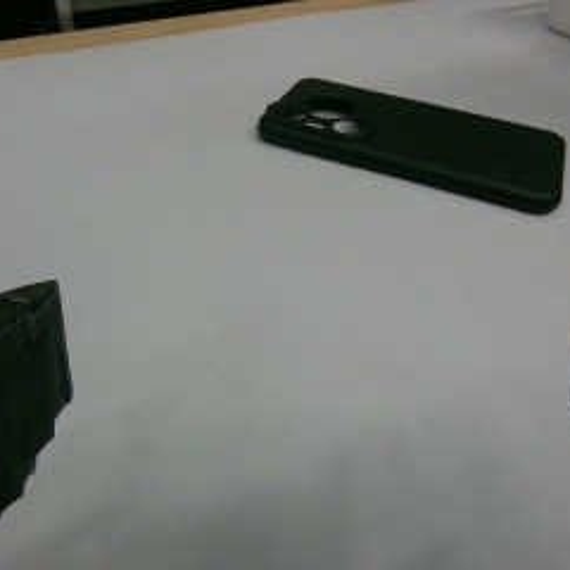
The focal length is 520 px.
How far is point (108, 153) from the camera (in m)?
0.280
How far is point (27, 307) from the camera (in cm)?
8.0
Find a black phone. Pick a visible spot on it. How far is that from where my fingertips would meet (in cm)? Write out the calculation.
Where the fingertips would meet: pixel (317, 319), depth ≈ 11.4 cm
Black phone: pixel (416, 143), depth ≈ 27.9 cm
Forward = object depth − fingertip depth = 27.9 − 11.4 = 16.5 cm
Right of the fingertips ≈ 6.8 cm
Down from the fingertips ≈ -8.4 cm
Distance = √(forward² + right² + down²) = √(16.5² + 6.8² + (-8.4)²) = 19.7 cm
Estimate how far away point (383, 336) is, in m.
0.196
